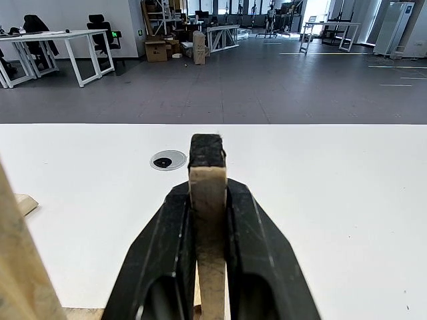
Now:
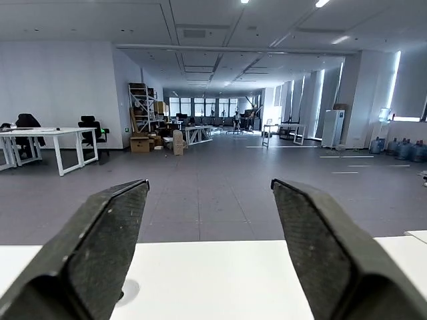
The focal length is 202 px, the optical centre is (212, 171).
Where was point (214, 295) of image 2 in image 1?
[266, 168]
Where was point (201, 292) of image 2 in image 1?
[251, 165]
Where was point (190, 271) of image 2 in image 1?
[236, 148]
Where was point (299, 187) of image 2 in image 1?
on the gripper
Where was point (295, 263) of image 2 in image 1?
on the gripper
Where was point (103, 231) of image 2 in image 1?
on the gripper
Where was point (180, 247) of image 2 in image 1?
[221, 128]
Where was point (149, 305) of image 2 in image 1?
hidden
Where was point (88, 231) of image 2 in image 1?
on the gripper
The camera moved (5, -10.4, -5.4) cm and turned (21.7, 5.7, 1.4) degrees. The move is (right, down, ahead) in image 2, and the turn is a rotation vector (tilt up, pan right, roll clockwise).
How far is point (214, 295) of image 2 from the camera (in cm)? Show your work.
Match in image 1: (266, 168)
Lens distortion: small
Corrected for the turn = (266, 168) rotated by (-21.7, -5.7, -1.4) degrees = (249, 246)
Parallax in y = 246 − 295 = -49 px
Pixels from centre = 246 − 171 = 75 px
Depth = (focal length × move down − pixels from centre × move ahead) / parallax = (202 × (-10.4) − 75 × (-5.4)) / (-49) = (-2100.8 − (-405)) / (-49) = -1695.8 / (-49) = 34.6 cm
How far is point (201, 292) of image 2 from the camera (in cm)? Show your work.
Match in image 1: (251, 165)
Lens distortion: small
Corrected for the turn = (251, 165) rotated by (-21.7, -5.7, -1.4) degrees = (233, 243)
Parallax in y = 243 − 292 = -49 px
Pixels from centre = 243 − 171 = 72 px
Depth = (focal length × move down − pixels from centre × move ahead) / parallax = (202 × (-10.4) − 72 × (-5.4)) / (-49) = (-2100.8 − (-388.8)) / (-49) = -1712 / (-49) = 34.9 cm
